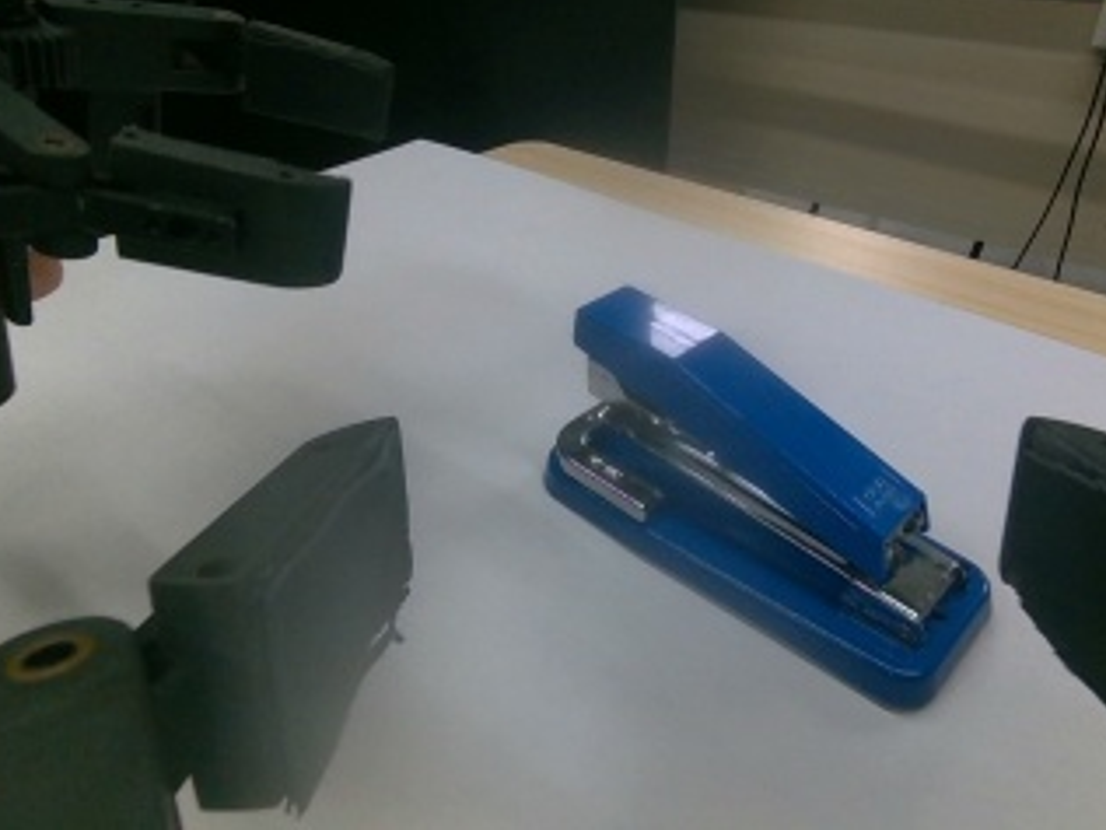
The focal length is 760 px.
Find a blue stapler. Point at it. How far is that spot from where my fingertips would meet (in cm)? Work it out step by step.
Where the fingertips would meet: pixel (696, 452), depth ≈ 11.2 cm
Blue stapler: pixel (705, 467), depth ≈ 21.7 cm
Ahead = object depth - fingertip depth = 21.7 - 11.2 = 10.5 cm
Right of the fingertips ≈ 1.1 cm
Down from the fingertips ≈ 1.0 cm
Total distance = √(ahead² + right² + down²) = √(10.5² + 1.1² + 1.0²) = 10.6 cm
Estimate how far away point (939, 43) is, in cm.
123.8
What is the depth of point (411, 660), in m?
0.20
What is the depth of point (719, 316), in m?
0.34
